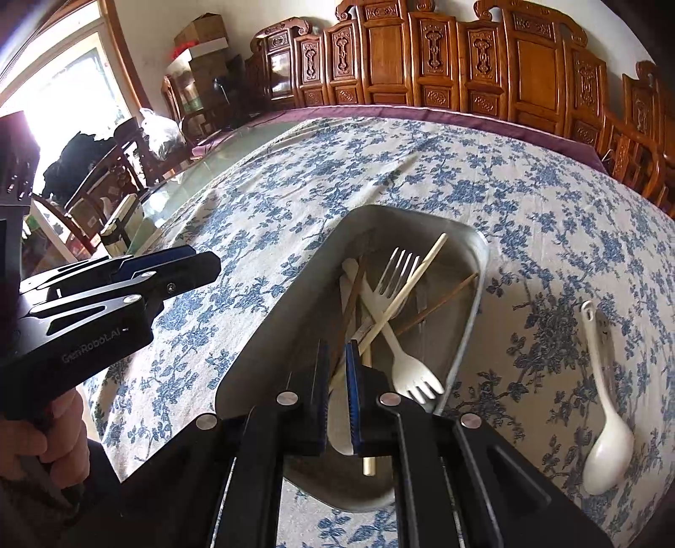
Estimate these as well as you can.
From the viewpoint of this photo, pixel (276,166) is 0.457 m away.
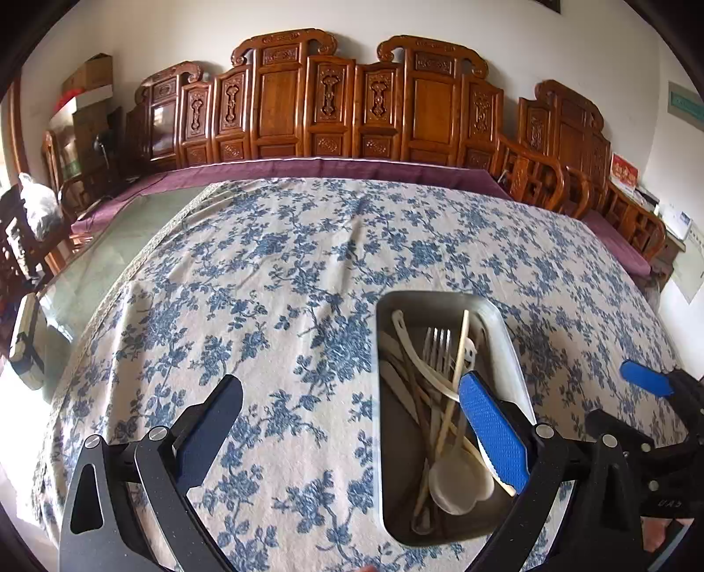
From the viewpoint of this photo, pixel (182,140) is 1.056 m away.
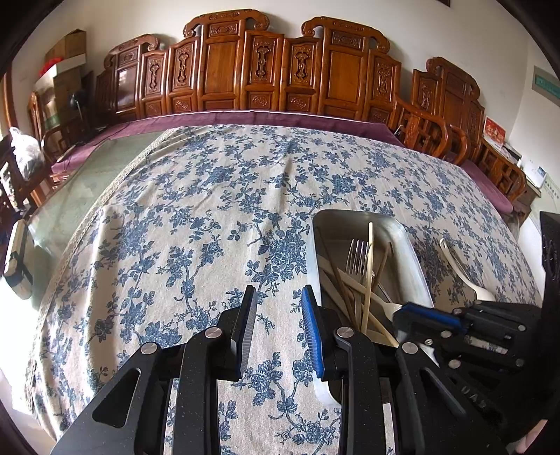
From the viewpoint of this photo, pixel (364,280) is 0.226 m away.
